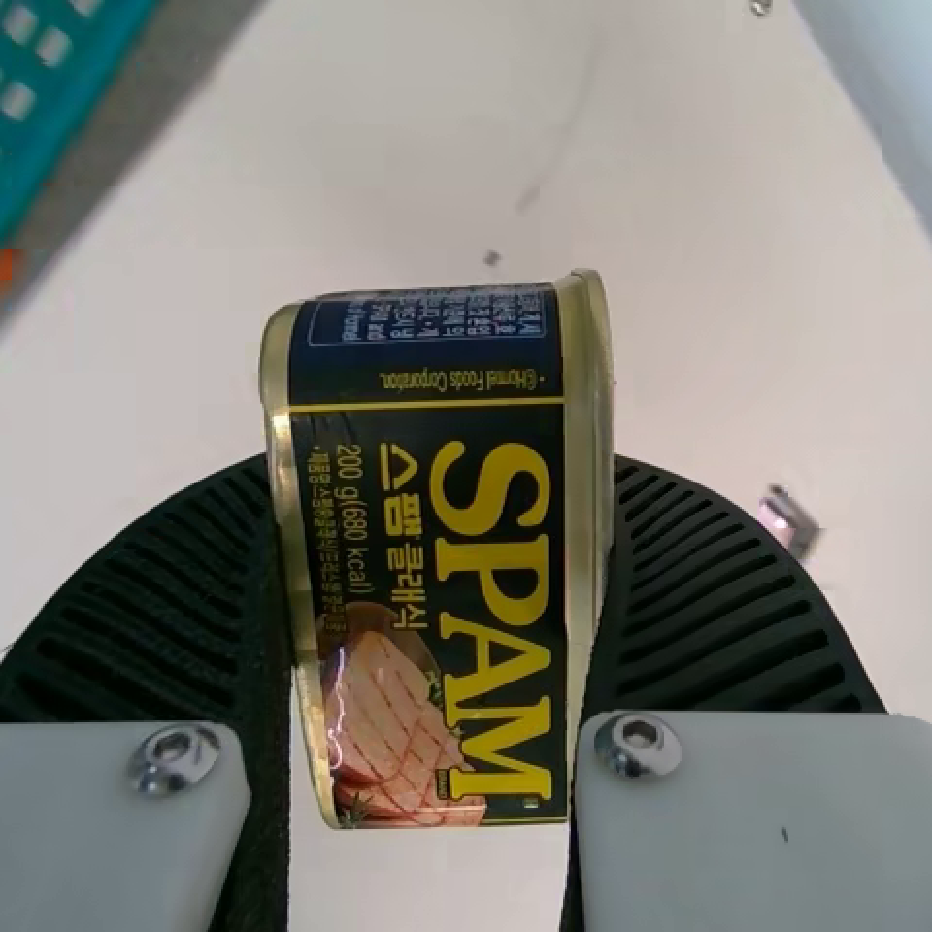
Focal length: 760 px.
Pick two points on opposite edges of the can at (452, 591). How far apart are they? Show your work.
True size ~ 8.5 cm
Edges: (429, 289), (470, 824)
Size in pixels = sqrt((470 - 429)**2 + (824 - 289)**2) = 537 px
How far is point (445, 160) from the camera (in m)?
0.32
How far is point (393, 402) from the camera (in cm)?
10.5
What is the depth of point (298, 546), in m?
0.11
